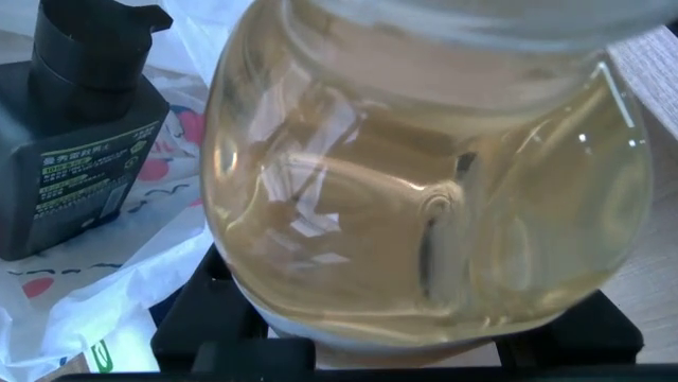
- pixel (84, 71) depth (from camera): 117 mm.
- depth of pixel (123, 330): 141 mm.
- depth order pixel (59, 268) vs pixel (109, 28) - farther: Pixel (59, 268).
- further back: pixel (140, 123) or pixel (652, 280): Pixel (652, 280).
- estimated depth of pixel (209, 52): 294 mm.
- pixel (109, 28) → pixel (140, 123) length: 40 mm.
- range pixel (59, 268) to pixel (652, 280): 430 mm.
